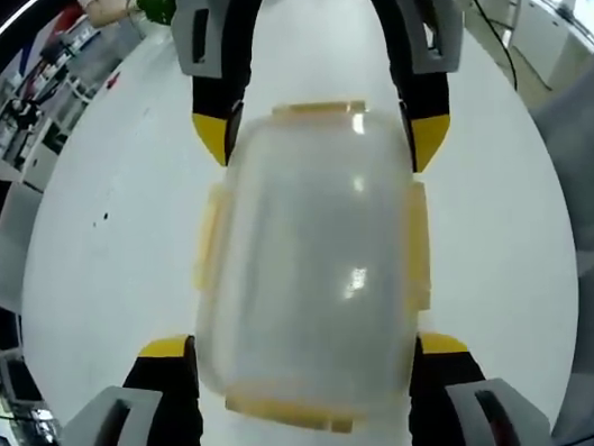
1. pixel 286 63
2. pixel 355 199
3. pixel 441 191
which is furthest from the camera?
pixel 286 63

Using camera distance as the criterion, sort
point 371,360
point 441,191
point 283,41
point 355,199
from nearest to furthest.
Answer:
1. point 371,360
2. point 355,199
3. point 441,191
4. point 283,41

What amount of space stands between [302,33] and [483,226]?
39.8 centimetres

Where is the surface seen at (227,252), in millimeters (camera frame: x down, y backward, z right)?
(20, -156, -47)

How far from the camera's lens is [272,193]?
16.1 centimetres

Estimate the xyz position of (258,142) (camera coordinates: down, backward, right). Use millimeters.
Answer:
(-65, -183, -31)

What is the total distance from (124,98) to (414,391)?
2.312 feet

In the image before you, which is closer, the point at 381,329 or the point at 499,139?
the point at 381,329

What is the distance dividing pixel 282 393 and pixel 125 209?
0.940 feet

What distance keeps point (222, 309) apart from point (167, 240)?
120mm

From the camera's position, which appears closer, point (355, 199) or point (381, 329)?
point (381, 329)

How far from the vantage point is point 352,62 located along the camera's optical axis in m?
0.259

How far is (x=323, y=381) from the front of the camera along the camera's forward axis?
109 mm

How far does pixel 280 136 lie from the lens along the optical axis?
17.8 centimetres

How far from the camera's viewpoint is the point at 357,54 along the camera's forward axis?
264 millimetres

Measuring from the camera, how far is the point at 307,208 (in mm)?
150

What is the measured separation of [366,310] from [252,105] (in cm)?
25.6

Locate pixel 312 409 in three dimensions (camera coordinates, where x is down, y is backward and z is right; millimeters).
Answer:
(101, -101, 8)

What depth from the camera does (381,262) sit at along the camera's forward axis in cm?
13.0

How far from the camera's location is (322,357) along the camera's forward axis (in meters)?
0.116

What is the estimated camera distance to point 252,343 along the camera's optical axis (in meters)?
0.128

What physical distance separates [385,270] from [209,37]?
15.2cm

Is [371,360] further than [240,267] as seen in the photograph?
No
